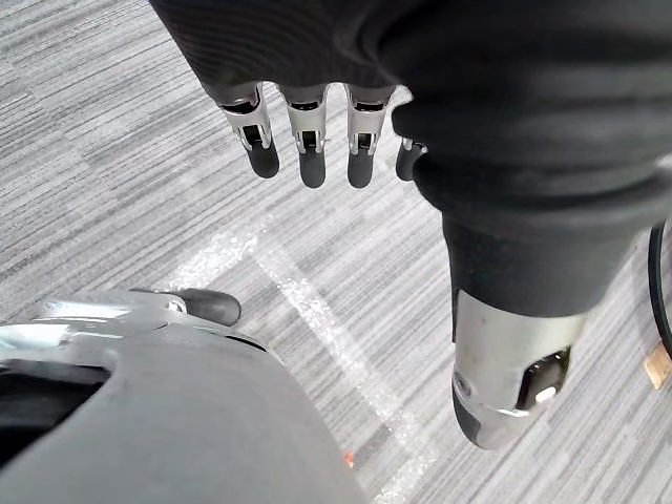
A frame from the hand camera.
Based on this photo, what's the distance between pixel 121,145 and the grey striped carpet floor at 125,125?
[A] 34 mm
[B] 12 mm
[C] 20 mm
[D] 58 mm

A

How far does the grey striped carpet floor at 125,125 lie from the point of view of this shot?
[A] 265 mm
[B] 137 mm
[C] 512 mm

C

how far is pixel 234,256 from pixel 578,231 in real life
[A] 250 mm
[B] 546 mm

B

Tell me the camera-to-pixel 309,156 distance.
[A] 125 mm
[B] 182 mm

B

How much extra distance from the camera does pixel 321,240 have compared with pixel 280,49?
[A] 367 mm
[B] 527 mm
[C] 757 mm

B

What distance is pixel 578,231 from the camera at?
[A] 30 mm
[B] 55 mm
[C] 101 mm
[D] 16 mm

B

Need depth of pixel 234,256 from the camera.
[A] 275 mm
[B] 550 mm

B

